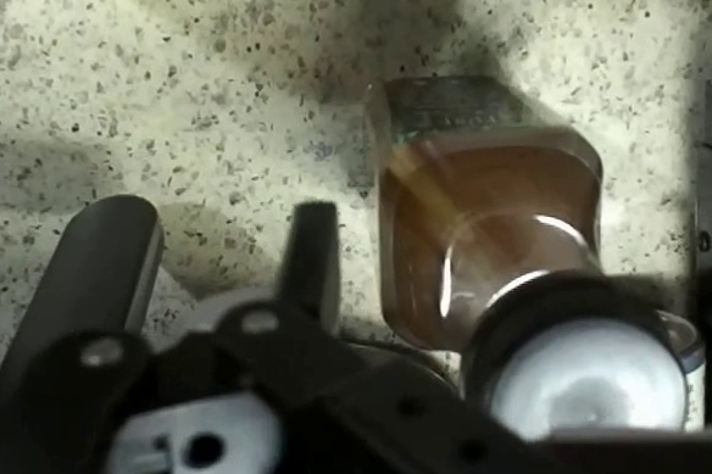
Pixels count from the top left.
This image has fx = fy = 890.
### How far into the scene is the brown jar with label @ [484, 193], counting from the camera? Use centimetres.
22.4 cm

